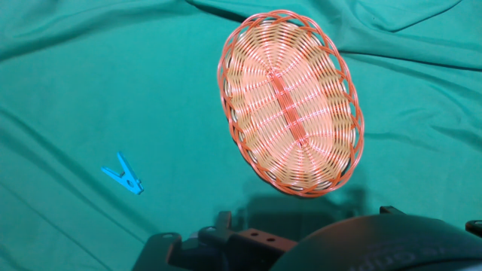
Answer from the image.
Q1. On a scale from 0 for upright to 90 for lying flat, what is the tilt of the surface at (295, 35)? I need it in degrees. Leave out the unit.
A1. 51

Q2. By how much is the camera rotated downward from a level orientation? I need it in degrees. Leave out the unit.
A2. 89

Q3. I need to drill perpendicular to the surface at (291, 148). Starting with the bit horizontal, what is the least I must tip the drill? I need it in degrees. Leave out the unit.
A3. 82

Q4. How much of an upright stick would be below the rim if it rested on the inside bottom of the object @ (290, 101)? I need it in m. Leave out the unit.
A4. 0.033

